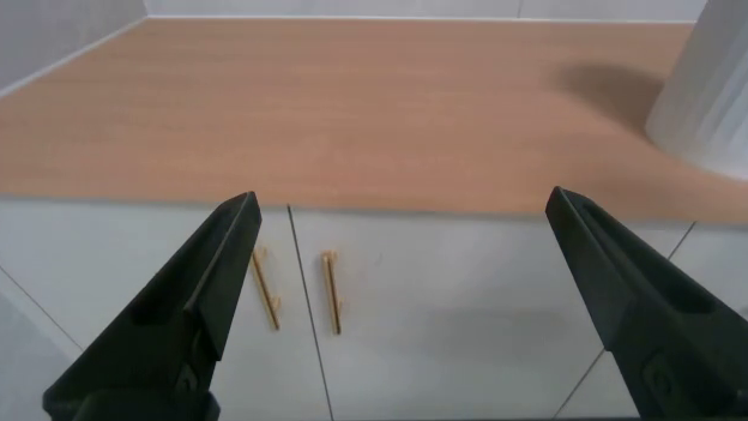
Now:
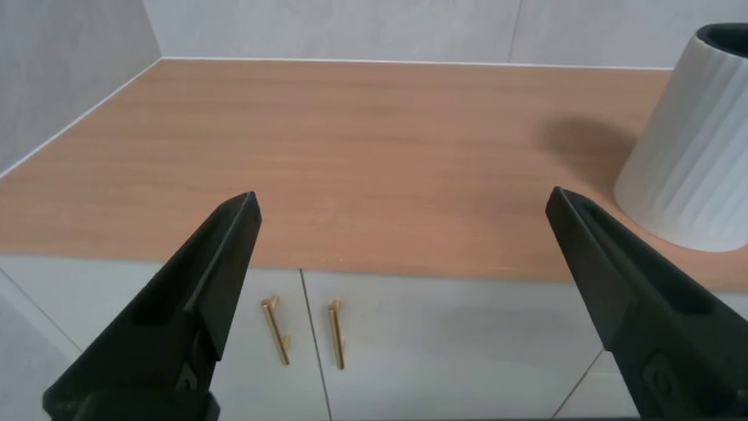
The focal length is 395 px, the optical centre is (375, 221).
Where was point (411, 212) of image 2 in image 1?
[415, 149]
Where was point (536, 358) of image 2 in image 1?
[555, 320]
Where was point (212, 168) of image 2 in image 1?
[194, 110]
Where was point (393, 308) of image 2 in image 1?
[396, 259]
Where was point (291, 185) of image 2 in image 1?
[281, 124]
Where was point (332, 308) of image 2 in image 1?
[327, 262]
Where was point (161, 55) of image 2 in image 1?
[147, 14]
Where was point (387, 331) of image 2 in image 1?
[389, 289]
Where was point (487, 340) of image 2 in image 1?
[501, 298]
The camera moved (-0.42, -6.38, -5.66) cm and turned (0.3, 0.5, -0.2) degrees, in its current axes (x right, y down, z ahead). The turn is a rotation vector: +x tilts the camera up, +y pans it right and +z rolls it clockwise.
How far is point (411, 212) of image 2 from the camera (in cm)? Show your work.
In image 1: (415, 149)
Lens distortion: small
Corrected for the turn = (415, 149) rotated by (-0.3, -0.5, 0.2) degrees = (412, 151)
Shift in y = 151 − 212 = -61 px
Pixels from centre = 151 − 221 = -70 px
Depth = (focal length × move down − pixels from centre × move ahead) / shift = (395 × (-6.38) − (-70) × (-5.66)) / (-61) = (-2520.1 − 396.2) / (-61) = -2916.3 / (-61) = 47.8 cm
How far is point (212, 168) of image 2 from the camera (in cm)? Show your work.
In image 1: (194, 110)
Lens distortion: small
Corrected for the turn = (194, 110) rotated by (-0.3, -0.5, 0.2) degrees = (190, 111)
Shift in y = 111 − 168 = -57 px
Pixels from centre = 111 − 221 = -110 px
Depth = (focal length × move down − pixels from centre × move ahead) / shift = (395 × (-6.38) − (-110) × (-5.66)) / (-57) = (-2520.1 − 622.6) / (-57) = -3142.7 / (-57) = 55.1 cm
